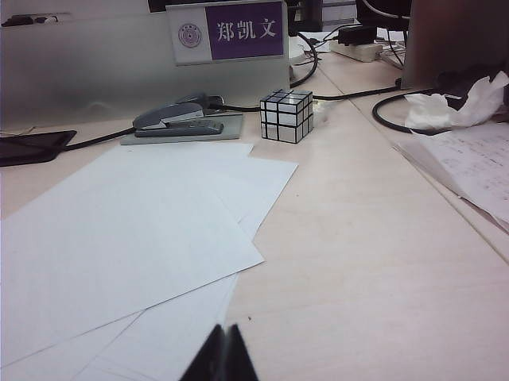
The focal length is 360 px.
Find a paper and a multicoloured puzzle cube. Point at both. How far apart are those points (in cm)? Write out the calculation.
Paper: pixel (133, 209), depth ~ 39.5 cm
Multicoloured puzzle cube: pixel (285, 109), depth ~ 48.4 cm
Difference across the image ~ 21.6 cm
Depth difference = 48.4 - 39.5 = 8.9 cm
Distance = sqrt(difference across the image**2 + depth difference**2) = sqrt(21.6**2 + 8.9**2) = 23.4 cm
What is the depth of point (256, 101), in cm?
64.2
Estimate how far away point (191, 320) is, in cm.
26.7
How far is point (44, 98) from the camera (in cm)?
62.4
